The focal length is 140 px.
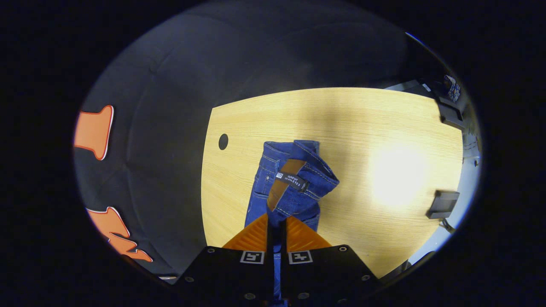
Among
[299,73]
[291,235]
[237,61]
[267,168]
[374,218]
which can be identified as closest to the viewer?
[291,235]

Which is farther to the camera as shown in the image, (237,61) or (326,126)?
(237,61)

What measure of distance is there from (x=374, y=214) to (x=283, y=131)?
25.0 centimetres

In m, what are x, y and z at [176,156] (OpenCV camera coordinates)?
(-0.302, -0.002, 0.347)

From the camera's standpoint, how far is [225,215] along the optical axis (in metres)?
0.373

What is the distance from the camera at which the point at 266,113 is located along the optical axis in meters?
0.307

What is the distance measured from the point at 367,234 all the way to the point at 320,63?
0.788 meters

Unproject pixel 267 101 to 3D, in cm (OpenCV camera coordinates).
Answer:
(-1.5, -15.4, 30.9)

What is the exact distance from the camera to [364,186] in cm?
17.9

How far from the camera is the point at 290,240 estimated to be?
0.084 metres

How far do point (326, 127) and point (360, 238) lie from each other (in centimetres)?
24.2

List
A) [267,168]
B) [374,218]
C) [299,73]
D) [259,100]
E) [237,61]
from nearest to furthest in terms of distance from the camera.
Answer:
1. [374,218]
2. [267,168]
3. [259,100]
4. [237,61]
5. [299,73]

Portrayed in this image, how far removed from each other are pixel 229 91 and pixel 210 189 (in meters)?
0.421

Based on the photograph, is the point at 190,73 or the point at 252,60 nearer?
the point at 190,73

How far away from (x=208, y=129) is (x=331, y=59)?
708 millimetres

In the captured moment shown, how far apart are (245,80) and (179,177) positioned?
1.552ft

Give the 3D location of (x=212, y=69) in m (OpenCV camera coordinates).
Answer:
(-0.215, -0.347, 0.346)

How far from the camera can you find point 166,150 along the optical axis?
30.9 cm

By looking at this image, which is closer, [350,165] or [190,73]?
[350,165]

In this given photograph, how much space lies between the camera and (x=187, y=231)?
38.0cm

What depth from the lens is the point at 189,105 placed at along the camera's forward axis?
1.147 ft

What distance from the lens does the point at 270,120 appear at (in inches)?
11.73

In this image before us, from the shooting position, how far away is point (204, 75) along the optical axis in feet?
1.123
